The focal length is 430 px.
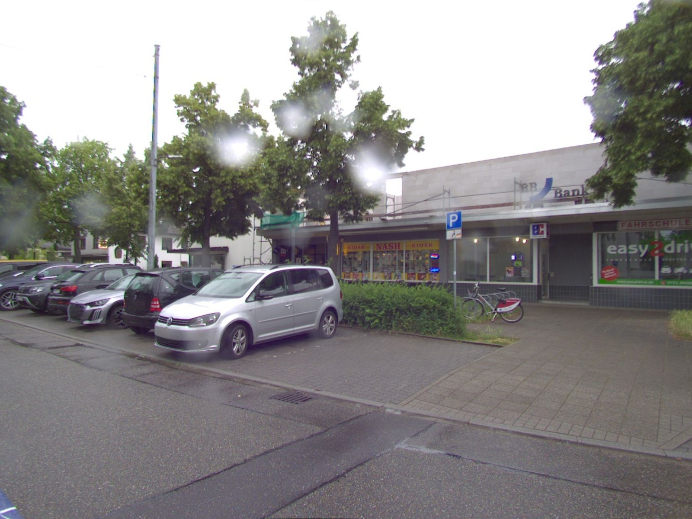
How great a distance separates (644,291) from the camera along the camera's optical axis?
55.4 feet

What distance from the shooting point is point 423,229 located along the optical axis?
2070 centimetres

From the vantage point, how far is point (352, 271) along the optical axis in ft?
81.8

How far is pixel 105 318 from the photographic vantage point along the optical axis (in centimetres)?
1048

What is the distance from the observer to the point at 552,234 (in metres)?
19.1

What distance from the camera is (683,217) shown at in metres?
16.3

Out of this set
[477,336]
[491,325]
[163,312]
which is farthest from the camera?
[491,325]

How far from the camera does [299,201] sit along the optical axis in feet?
63.1

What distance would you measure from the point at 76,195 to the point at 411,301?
101ft

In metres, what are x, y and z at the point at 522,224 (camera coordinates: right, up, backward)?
(7.53, 1.46, -19.15)

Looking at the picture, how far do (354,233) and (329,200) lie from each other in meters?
7.38

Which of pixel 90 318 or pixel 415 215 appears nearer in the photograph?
pixel 90 318

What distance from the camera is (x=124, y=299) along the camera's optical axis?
31.1 ft

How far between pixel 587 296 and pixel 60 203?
121ft

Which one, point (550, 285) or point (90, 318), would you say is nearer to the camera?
point (90, 318)

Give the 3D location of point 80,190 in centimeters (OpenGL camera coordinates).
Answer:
(-2064, 526, -3208)

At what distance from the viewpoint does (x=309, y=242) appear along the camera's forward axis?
87.1 ft

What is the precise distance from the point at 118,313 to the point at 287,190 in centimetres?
961

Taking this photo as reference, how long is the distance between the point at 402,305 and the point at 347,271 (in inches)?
573

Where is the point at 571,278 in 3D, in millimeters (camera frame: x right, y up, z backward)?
(9812, -802, -19654)

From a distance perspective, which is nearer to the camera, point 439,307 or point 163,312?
point 163,312

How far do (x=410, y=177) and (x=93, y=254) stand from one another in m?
46.0

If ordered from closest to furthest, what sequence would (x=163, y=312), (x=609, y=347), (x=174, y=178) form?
(x=163, y=312), (x=609, y=347), (x=174, y=178)
